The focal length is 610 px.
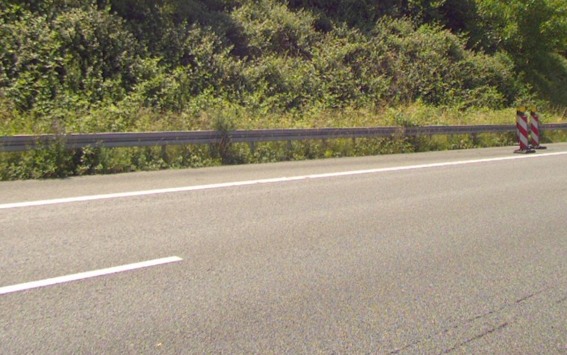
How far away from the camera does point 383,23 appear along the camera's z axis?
30316 millimetres

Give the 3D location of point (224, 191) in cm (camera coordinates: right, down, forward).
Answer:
(-98, 21, 1021)

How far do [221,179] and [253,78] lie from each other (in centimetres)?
927

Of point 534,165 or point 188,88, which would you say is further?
point 188,88

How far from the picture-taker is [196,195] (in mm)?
9849

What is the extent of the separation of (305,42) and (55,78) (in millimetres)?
11831

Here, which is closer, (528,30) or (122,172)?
(122,172)

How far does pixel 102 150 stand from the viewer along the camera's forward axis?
12.7 metres

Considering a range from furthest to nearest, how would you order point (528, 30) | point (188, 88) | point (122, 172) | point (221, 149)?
point (528, 30) → point (188, 88) → point (221, 149) → point (122, 172)

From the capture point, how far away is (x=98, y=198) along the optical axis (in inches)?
368

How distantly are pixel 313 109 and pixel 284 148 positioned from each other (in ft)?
12.0

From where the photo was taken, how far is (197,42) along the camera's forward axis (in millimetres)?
20650

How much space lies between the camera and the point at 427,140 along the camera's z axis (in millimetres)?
20725

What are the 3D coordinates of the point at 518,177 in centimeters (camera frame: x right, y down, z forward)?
(484, -2, 1275)

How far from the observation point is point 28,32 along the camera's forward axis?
16.4 m

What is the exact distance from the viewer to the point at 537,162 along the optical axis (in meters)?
16.2

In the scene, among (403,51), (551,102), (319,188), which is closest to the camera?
(319,188)

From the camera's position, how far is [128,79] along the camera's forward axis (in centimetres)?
1773

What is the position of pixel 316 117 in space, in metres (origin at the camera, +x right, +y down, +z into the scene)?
(1.09, -1.93, 20.30)

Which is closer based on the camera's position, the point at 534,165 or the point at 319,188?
the point at 319,188

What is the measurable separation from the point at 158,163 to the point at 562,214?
27.5 ft

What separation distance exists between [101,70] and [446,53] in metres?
17.9

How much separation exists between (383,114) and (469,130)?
15.0ft
